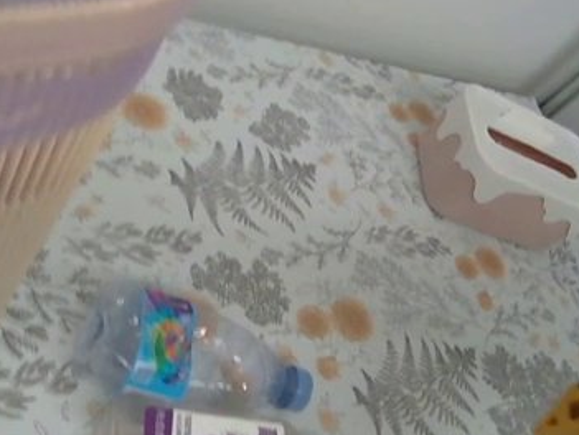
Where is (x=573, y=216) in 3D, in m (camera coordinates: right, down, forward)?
(0.299, 0.000, 0.684)

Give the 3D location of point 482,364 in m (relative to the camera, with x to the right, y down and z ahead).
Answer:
(0.180, 0.138, 0.599)

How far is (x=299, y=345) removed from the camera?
508 mm

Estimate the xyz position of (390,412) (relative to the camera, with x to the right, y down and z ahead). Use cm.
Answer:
(8.1, 15.8, 51.6)

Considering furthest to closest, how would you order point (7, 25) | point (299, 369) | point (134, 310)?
point (299, 369)
point (134, 310)
point (7, 25)

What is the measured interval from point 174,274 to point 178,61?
0.753 ft

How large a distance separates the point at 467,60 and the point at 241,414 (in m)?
0.675

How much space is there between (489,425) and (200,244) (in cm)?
29.9

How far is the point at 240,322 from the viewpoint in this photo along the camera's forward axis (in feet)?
1.617

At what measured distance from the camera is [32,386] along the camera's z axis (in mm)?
391

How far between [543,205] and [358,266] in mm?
219

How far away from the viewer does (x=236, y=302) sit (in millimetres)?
501

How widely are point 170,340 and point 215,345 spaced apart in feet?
0.181

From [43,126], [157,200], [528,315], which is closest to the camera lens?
[43,126]

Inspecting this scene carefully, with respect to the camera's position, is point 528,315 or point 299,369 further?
point 528,315

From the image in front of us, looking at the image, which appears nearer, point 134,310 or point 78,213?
point 134,310

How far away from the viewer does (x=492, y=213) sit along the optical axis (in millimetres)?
675

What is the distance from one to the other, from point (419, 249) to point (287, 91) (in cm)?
20.9

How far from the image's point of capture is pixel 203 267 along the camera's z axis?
0.503m

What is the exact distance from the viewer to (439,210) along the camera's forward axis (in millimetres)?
683

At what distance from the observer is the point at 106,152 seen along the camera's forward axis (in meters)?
0.517

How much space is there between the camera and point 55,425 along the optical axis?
385mm
